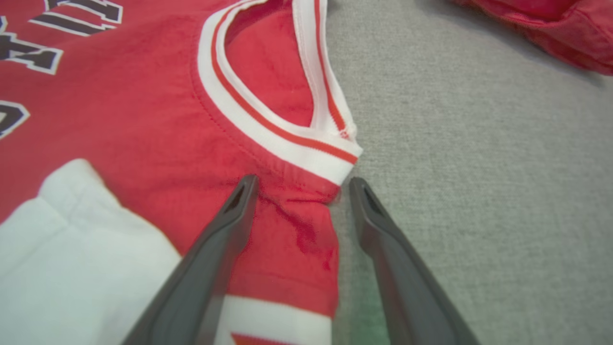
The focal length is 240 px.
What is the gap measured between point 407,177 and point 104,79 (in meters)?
0.15

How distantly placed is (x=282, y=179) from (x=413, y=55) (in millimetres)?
117

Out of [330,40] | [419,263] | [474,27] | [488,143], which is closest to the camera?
[419,263]

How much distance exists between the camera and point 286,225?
9.5 centimetres

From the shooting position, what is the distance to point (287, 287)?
0.08 metres

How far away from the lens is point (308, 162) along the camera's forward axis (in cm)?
9.9

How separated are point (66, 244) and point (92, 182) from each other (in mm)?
22

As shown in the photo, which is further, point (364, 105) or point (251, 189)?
point (364, 105)

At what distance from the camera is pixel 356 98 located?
0.12 metres

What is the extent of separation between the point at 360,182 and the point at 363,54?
3.40 inches

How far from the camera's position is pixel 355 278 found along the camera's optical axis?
8.8 centimetres

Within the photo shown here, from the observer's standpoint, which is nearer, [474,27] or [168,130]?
[168,130]

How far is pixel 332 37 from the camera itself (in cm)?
14.5

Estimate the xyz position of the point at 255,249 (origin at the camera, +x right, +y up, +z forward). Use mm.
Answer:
(-19, -31, 90)

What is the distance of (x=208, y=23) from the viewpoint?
0.13 meters

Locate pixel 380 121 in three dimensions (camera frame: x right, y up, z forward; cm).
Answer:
(3.9, 2.5, 12.1)

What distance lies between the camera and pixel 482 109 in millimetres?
131

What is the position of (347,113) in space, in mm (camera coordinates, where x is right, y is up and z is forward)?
(20, 26, 108)

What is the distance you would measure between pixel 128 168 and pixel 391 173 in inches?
4.45

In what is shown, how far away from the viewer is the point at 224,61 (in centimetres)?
11.7

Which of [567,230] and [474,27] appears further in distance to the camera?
[474,27]

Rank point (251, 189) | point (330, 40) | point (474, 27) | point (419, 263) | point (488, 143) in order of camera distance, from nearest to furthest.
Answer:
point (419, 263) < point (251, 189) < point (488, 143) < point (330, 40) < point (474, 27)

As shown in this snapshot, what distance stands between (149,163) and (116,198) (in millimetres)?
18
